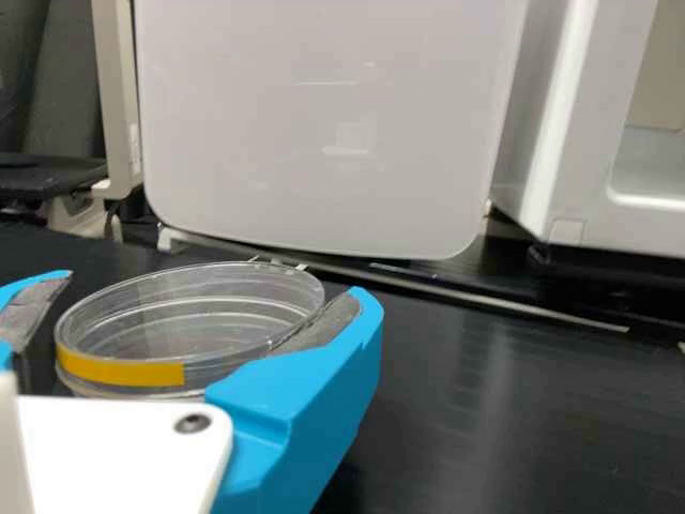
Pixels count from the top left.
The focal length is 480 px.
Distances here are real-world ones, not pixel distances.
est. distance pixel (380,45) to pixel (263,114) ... 9.4 cm
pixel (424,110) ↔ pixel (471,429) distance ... 21.8 cm
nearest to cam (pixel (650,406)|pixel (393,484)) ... pixel (393,484)
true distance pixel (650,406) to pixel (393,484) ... 12.9 cm
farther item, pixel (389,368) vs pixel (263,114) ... pixel (263,114)
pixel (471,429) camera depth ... 18.7 cm
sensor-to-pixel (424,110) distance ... 32.8 cm
